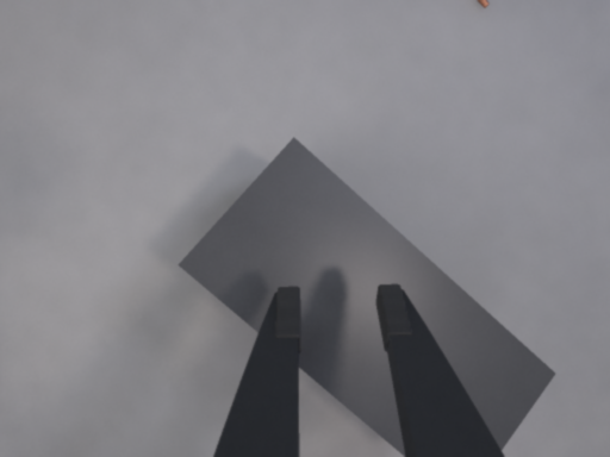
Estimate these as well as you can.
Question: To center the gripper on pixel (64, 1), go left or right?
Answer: left

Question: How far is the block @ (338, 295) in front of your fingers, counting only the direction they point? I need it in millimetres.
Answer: 18

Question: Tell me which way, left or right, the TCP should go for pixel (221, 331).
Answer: left

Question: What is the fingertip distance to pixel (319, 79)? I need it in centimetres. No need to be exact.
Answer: 14

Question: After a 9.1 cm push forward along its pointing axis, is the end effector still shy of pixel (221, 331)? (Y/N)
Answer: N

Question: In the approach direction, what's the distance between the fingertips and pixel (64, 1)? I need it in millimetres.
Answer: 145

